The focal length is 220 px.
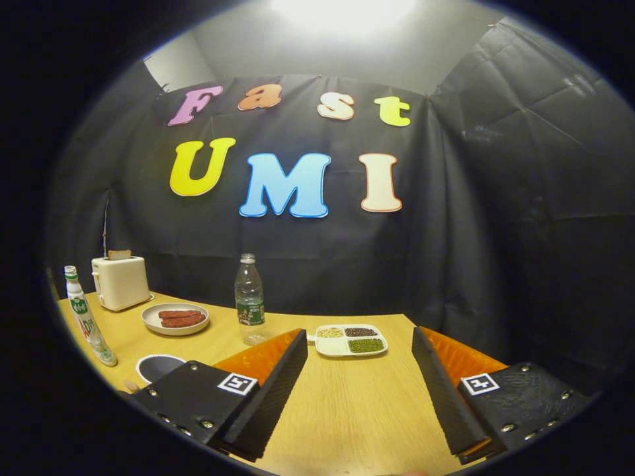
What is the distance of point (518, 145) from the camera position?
39.7 cm

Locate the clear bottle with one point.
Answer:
(249, 301)

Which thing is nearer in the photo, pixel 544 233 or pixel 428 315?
pixel 544 233

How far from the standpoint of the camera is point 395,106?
814 mm

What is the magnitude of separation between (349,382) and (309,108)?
110.2 centimetres

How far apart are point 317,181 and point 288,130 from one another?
31.0cm

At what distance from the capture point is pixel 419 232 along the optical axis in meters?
0.753

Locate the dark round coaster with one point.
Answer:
(158, 367)

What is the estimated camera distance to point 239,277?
43.1cm

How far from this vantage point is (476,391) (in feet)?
0.145

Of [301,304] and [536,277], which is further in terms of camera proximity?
[301,304]

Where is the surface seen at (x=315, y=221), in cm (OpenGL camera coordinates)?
(-1.0, 7.0, -78.5)

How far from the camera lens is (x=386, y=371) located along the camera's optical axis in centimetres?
31.1

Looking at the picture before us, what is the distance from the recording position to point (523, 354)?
1.150ft

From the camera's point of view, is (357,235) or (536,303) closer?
(536,303)

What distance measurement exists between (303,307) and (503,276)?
2.346 ft

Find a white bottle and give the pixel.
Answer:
(86, 318)

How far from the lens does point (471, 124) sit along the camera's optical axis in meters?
0.575

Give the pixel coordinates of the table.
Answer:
(346,410)

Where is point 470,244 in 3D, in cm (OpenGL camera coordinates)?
(51.4, -2.3, -60.3)

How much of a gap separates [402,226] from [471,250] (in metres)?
0.282

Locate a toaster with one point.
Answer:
[120,281]
